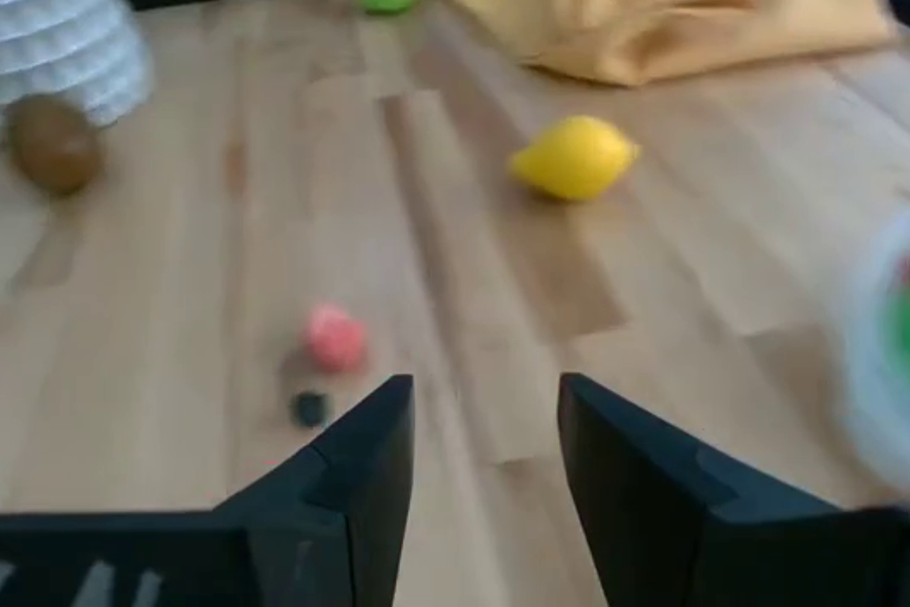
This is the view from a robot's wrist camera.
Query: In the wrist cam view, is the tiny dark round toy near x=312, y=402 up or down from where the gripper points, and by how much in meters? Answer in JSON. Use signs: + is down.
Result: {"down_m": 0.061}
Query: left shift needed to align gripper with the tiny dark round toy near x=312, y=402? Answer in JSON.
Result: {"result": true}
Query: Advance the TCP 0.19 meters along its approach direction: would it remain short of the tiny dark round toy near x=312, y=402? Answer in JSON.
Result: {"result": false}
